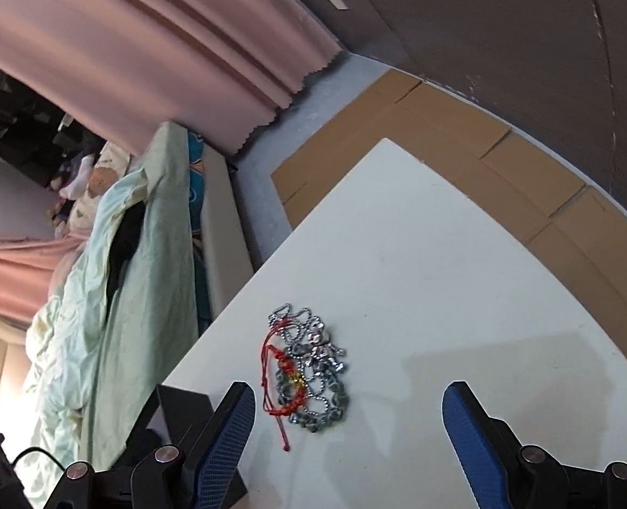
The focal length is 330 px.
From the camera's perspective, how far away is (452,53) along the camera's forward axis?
0.682 metres

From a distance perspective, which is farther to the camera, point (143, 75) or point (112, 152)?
point (112, 152)

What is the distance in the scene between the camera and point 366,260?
0.785ft

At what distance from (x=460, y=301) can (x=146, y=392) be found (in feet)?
1.479

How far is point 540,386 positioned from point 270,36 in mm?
1586

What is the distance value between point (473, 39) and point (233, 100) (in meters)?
1.135

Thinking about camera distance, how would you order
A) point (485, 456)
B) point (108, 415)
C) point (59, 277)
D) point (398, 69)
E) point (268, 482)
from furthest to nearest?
1. point (59, 277)
2. point (398, 69)
3. point (108, 415)
4. point (268, 482)
5. point (485, 456)

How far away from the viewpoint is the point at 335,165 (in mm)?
1097

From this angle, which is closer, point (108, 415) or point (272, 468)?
point (272, 468)

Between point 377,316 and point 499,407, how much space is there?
9.9cm

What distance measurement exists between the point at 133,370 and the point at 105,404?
174 millimetres

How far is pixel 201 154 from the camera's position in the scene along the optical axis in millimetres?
1347

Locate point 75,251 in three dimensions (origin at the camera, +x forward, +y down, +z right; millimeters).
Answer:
(1527, -69, -1335)

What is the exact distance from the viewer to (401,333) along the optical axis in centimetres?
19.5

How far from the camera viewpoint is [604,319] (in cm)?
39.8

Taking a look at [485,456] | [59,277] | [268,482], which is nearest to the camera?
[485,456]

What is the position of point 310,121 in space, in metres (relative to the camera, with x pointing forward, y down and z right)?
(1.373, -0.580, -0.022)

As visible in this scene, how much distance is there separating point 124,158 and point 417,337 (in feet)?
5.844

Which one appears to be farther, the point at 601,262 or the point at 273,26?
the point at 273,26

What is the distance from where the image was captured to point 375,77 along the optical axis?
121.2 cm

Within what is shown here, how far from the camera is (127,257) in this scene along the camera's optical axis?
0.759 meters

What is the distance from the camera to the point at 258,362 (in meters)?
0.274

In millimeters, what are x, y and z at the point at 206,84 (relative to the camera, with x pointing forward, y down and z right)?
(1318, -781, -493)
